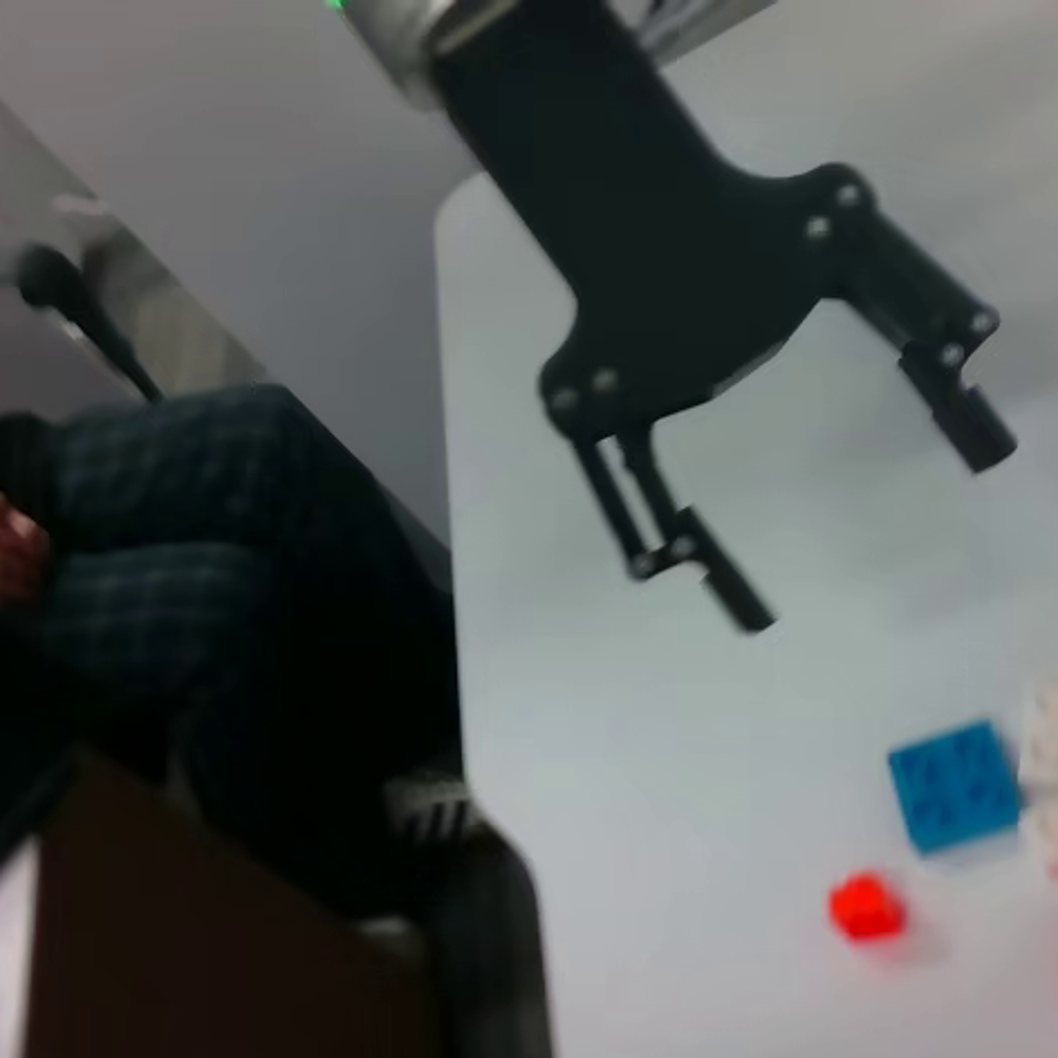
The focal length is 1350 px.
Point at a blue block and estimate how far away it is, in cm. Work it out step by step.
Position in the image: (953, 785)
Edge pixels: (899, 807), (1013, 769)
Apparent size = sqrt((1013 - 899)^2 + (807 - 769)^2) = 120 px
Actual size: about 3.3 cm
Distance from the camera = focal length * actual size / apparent size = 1350 * 3.3 / 120 = 37.1 cm
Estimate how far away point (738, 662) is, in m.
0.451
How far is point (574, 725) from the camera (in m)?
0.472
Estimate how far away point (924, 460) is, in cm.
46.1
